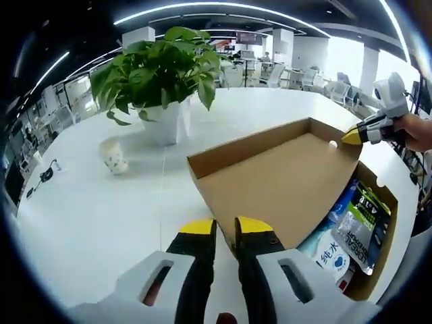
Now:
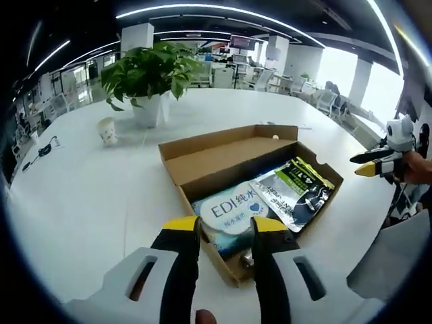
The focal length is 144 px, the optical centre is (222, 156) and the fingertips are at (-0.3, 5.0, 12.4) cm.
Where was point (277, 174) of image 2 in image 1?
[350, 210]
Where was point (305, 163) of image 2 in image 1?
[366, 187]
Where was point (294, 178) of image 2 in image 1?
[364, 211]
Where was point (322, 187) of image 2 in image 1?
[384, 214]
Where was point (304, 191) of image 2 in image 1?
[373, 225]
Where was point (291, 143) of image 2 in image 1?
[355, 164]
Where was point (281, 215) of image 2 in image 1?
[359, 263]
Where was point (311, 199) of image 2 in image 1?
[378, 232]
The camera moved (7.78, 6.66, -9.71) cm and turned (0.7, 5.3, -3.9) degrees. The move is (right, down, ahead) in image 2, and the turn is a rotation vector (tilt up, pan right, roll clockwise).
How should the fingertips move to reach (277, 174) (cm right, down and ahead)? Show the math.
In image 1: (350, 210)
Lens distortion: too large to triangulate
Estimated depth ~ 25.5 cm
Right of the camera ~ 10.5 cm
Down from the camera ~ 3.3 cm
From the fingertips = (right, down, depth) - fingertips = (10.5, 3.3, 25.5) - (-0.3, 5.0, 12.4) = (10.8, -1.7, 13.1) cm
Between the fingers? no
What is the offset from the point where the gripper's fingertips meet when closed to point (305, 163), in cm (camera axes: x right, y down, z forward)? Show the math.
In image 1: (366, 187)
Lens distortion: too large to triangulate
Estimated depth ~ 28.8 cm
Right of the camera ~ 19.0 cm
Down from the camera ~ 1.5 cm
From the fingertips = (right, down, depth) - fingertips = (19.0, 1.5, 28.8) - (-0.3, 5.0, 12.4) = (19.3, -3.5, 16.4) cm
Between the fingers? no
